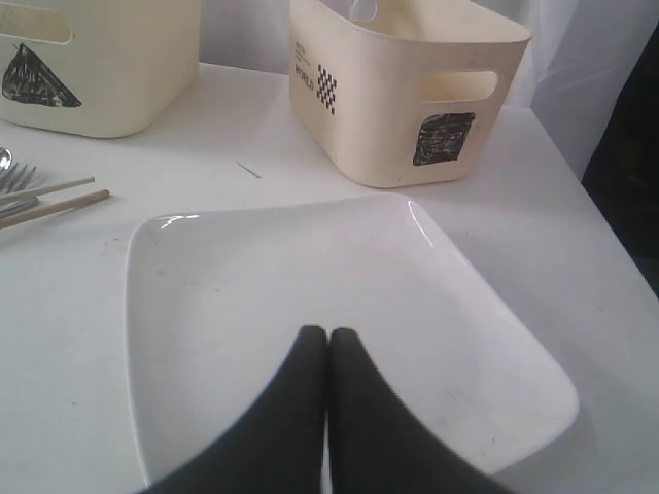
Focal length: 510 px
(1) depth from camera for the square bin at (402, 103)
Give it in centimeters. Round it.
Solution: About 44 centimetres.
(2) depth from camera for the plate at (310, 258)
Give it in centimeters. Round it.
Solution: About 42 centimetres.
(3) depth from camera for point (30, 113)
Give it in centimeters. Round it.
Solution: About 50 centimetres.
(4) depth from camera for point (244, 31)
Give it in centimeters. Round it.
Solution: About 73 centimetres.
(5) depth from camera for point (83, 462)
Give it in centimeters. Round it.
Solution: About 27 centimetres.
